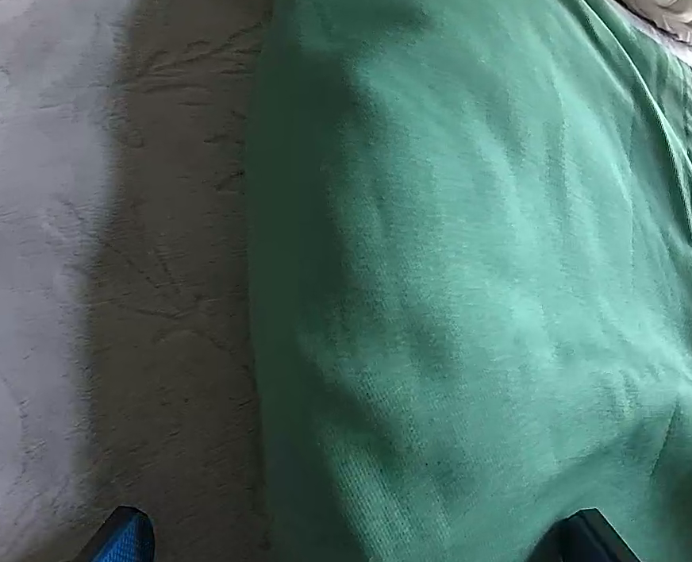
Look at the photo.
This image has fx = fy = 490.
1. How far does the camera sit from pixel (x=382, y=499)? A rough figure will do.
9cm
2. How far does the camera sit from pixel (x=373, y=271)? A rough figure will do.
10cm
3. How far does the camera sit from pixel (x=99, y=482)? A rough figure will do.
12cm
